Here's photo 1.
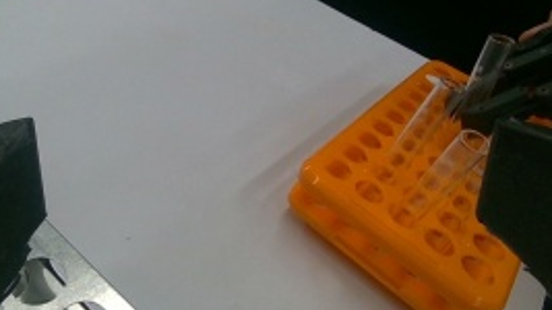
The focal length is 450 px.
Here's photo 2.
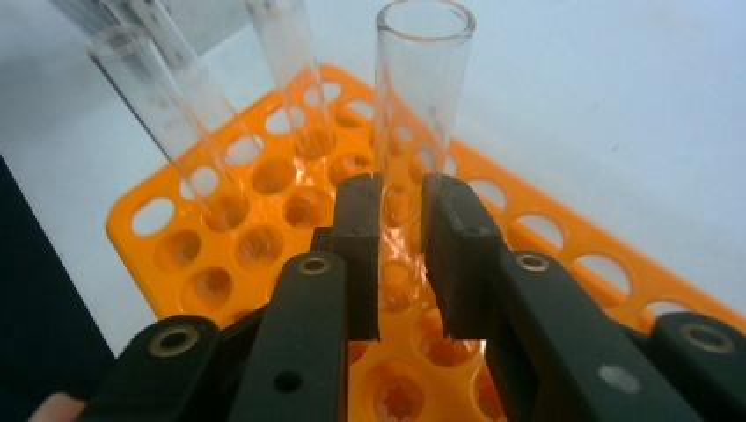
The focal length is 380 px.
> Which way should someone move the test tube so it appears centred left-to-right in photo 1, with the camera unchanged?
Left
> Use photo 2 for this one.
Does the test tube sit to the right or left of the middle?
Left
